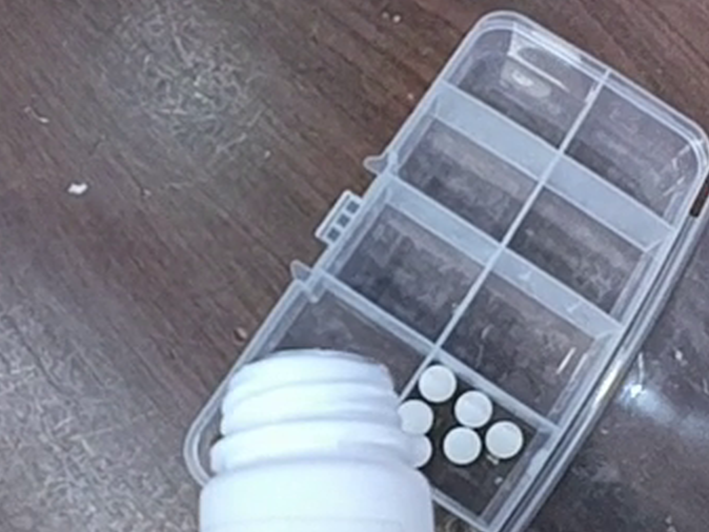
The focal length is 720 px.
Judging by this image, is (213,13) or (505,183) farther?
(213,13)

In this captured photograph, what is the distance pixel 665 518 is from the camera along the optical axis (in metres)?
0.150

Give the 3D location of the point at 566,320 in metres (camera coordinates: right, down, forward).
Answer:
(0.046, 0.012, 0.149)

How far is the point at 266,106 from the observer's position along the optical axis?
17.5 centimetres

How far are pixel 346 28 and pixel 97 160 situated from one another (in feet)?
0.239

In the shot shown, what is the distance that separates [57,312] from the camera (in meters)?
0.167

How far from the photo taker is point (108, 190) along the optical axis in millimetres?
172

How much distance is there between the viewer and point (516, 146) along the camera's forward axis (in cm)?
15.2

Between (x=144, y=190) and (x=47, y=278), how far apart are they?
0.033 m

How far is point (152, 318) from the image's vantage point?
0.165 metres

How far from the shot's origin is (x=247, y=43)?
17.9 centimetres

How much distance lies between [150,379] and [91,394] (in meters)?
0.016

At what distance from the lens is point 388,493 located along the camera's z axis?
0.280 feet

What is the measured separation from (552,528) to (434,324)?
2.15 inches

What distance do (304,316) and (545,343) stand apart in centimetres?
5.6

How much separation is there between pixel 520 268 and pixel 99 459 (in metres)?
0.106

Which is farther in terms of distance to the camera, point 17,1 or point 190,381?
point 17,1

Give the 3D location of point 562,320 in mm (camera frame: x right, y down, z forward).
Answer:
(45, 12, 150)

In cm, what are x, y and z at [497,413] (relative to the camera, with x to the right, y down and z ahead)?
(3.2, 3.3, 15.5)

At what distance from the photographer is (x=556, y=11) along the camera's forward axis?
0.583ft

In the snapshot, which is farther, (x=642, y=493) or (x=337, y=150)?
(x=337, y=150)
